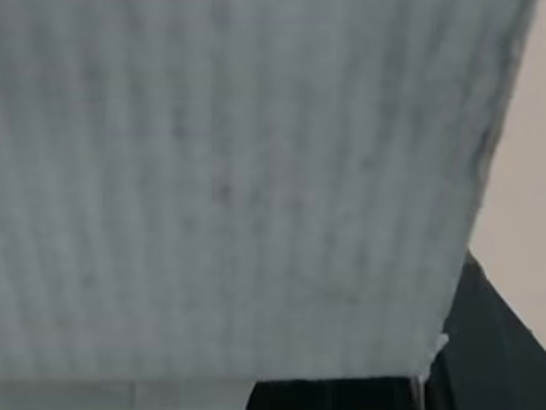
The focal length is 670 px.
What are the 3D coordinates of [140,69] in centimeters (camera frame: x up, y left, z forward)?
(1.1, 1.1, 5.6)

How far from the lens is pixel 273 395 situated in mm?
64

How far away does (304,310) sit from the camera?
0.059 m

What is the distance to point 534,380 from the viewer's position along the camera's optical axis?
0.204 ft

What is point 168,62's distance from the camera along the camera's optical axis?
0.183 ft

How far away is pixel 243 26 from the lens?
53 mm

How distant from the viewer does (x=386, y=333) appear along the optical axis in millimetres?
60

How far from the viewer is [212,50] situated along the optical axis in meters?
0.054

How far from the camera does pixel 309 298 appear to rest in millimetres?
58

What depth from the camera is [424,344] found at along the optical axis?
0.200 feet
